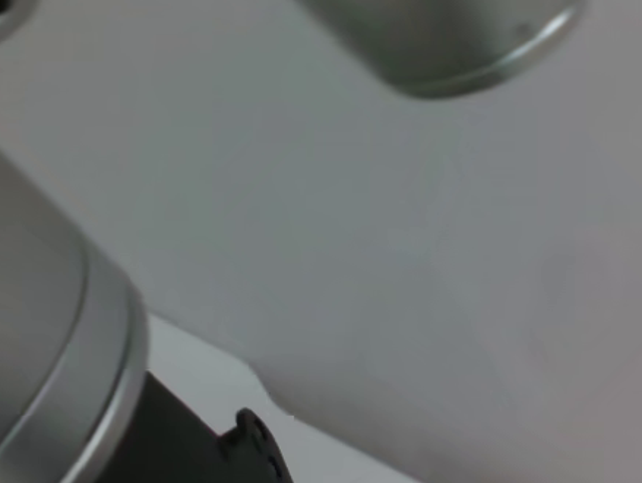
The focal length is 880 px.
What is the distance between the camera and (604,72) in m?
0.370

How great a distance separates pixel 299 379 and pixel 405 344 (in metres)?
0.084

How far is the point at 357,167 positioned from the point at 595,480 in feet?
0.654

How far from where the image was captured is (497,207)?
41.9 cm

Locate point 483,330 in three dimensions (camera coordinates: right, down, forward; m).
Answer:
(0.082, 0.045, 0.453)

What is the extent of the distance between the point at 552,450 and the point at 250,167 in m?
0.216

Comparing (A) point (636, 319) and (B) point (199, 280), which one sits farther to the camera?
(B) point (199, 280)

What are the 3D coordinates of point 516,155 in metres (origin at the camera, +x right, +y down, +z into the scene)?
(0.089, -0.039, 0.403)

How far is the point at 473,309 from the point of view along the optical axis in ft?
1.478

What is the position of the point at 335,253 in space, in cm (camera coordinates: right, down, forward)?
(0.8, 0.7, 47.8)

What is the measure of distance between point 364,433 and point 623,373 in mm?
164

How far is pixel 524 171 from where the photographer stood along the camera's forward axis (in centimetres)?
40.5

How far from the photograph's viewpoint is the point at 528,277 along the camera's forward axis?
42.8 cm

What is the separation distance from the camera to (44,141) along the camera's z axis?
548mm

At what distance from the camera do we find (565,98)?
382 millimetres

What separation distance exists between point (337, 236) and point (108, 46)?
0.543 ft

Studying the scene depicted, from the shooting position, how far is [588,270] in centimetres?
41.1

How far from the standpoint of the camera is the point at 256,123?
464mm

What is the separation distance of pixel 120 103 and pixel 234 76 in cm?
8.3
